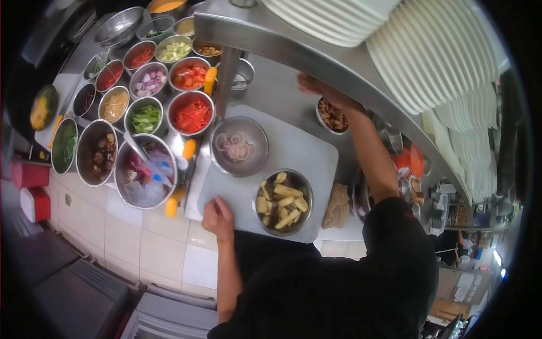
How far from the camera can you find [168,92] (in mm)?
455

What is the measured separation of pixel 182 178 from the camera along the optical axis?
46.7 centimetres

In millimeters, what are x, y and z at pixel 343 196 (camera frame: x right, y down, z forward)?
(269, 117, 535)

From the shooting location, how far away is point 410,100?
142 millimetres

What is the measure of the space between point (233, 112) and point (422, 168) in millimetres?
880

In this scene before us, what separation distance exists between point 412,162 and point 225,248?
785mm

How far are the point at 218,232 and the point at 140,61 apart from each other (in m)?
0.608

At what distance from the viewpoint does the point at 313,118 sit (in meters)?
0.605

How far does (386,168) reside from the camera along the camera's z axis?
29.4 centimetres

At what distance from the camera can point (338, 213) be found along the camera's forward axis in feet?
1.685

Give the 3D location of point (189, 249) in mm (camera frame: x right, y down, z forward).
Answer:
(-582, 686, 1144)

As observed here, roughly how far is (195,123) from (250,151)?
0.566 feet

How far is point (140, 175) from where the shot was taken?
371 millimetres

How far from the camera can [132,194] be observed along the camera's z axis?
0.323 m

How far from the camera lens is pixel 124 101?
36.3 centimetres

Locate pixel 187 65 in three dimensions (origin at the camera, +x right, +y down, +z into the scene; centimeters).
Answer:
(-24.2, -30.3, 44.7)

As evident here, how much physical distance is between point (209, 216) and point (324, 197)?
0.370 m

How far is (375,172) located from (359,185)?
24.6cm
